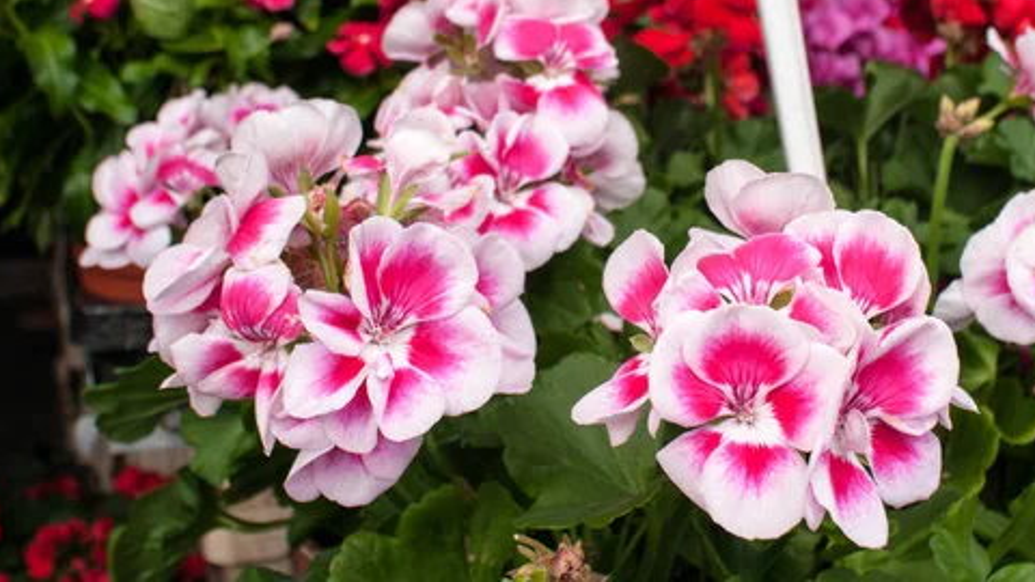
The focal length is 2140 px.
For a 20 cm opening, is the flower cluster seen at x=785, y=361 narrow enough? Yes or no?
yes

will need to grip the geranium flower seen at x=744, y=412, how wide is it
(in centimeters)
The physical width of the geranium flower seen at x=744, y=412 comes out to 4.7 cm.

Which has the larger depth value, the green leaf seen at x=572, y=451 or the flower cluster seen at x=785, y=361?
When the green leaf seen at x=572, y=451 and the flower cluster seen at x=785, y=361 are compared by camera distance, the farther is the green leaf.

